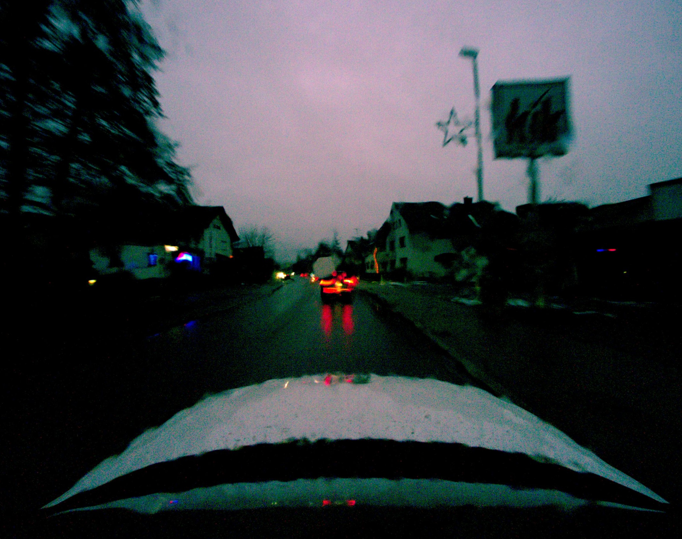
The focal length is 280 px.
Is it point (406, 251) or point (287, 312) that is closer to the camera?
point (287, 312)

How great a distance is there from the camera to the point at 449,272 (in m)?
35.6

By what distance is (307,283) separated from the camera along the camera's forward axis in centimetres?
3912

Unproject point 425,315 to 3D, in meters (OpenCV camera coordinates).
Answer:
(2.65, 1.42, 8.61)

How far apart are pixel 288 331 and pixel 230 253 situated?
41.5m

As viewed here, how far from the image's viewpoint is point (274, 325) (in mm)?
8114

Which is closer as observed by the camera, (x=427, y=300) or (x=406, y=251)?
(x=427, y=300)

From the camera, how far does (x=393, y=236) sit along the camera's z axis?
138ft

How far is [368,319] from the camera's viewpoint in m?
8.90

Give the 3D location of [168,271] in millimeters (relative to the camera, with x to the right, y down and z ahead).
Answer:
(-16559, 217, 27094)

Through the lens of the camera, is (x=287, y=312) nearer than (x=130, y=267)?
Yes

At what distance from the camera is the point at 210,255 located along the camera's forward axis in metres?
28.3

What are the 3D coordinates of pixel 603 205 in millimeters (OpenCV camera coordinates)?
(12569, -3046, 13074)

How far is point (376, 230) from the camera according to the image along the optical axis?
2150 inches

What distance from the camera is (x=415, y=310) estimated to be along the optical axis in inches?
383

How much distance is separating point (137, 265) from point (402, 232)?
30.4m

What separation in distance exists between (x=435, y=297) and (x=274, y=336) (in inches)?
374

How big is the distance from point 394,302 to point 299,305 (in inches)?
178

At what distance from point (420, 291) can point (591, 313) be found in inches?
404

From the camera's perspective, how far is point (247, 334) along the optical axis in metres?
7.12

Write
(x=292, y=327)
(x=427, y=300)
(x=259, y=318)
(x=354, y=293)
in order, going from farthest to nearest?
(x=354, y=293)
(x=427, y=300)
(x=259, y=318)
(x=292, y=327)

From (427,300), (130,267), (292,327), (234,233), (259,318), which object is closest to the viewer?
(292,327)

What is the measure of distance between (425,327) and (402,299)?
651 centimetres
